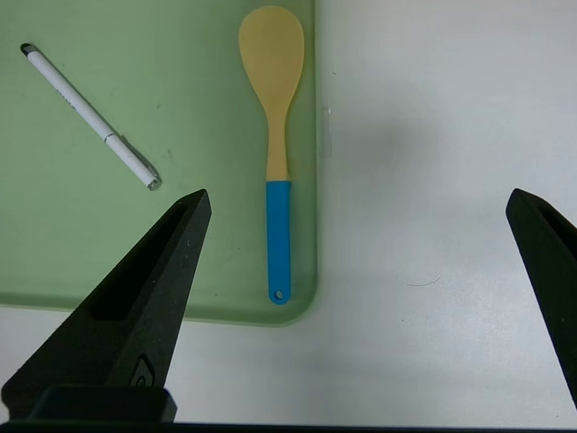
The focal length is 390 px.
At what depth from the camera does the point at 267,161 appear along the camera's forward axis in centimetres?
24.8

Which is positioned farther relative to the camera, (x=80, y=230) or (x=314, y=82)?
(x=80, y=230)

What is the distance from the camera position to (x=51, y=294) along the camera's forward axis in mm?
315

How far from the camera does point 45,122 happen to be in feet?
0.989

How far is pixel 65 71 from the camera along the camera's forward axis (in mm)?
292

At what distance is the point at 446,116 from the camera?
230 mm

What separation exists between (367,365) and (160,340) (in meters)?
0.198

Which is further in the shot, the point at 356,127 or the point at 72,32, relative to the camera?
the point at 72,32

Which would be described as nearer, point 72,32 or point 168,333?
point 168,333

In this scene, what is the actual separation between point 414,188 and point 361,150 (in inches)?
1.60

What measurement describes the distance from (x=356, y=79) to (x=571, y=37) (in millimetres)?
125

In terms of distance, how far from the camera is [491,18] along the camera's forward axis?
8.70 inches

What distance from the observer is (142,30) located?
0.274 m

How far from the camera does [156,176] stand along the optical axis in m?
0.278

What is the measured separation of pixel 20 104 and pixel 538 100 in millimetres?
354

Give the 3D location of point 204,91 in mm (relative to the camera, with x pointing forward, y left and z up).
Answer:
(266, 55, 83)

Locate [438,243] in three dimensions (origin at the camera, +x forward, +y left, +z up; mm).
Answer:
(237, -94, -17)

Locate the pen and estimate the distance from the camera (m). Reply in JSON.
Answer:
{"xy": [88, 116], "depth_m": 0.282}
